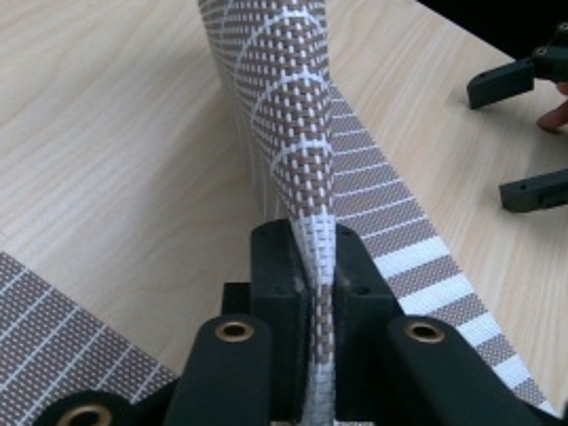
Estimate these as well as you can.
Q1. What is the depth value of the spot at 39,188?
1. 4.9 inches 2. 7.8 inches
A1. 2

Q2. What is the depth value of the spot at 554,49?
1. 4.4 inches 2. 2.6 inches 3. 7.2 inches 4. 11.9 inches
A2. 4

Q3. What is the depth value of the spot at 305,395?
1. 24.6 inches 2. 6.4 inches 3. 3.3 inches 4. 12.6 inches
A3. 3

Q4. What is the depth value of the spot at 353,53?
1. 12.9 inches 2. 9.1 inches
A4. 1

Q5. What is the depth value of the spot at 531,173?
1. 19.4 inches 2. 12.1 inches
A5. 2

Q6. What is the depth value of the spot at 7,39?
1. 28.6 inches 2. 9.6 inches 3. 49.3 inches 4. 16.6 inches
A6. 2

